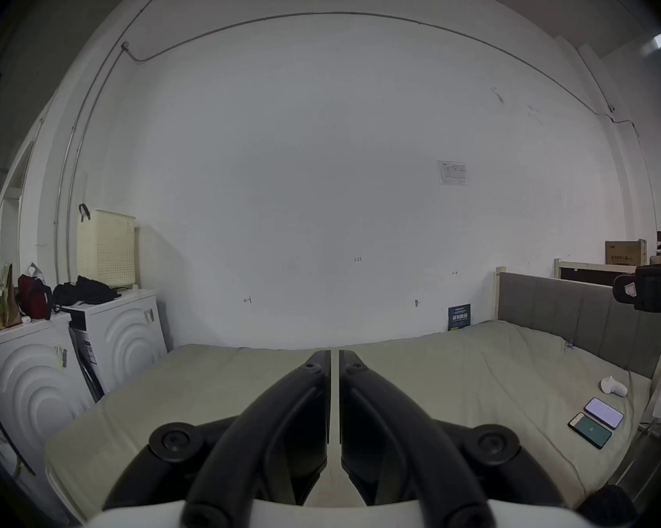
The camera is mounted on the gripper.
Input: What's the depth of the spot at (230,351) in this frame?
[A] 1074 mm [B] 1618 mm
Output: [A]
Input: Could you tell me how far apart the spot at (260,157) and the spot at (385,169) really are?
[A] 421 mm [B] 1312 mm [C] 744 mm [D] 2316 mm
Output: [C]
Input: Camera distance of the spot at (208,82)?
[A] 783 mm [B] 1587 mm [C] 1114 mm
Output: [C]
Input: What's the distance to the spot at (385,169) from the camera position?
[A] 590 mm [B] 1178 mm [C] 417 mm [D] 833 mm
Output: [B]
Input: Need depth of the spot at (260,157) from the camera.
[A] 1164 mm [B] 2548 mm
Output: [A]
Input: Could you tell me how far apart the spot at (208,82) and the spot at (444,164) really are?
[A] 1059 mm [B] 1811 mm
Output: [B]
Input: Camera distance of the spot at (340,81)?
[A] 1133 mm [B] 555 mm
Output: [A]
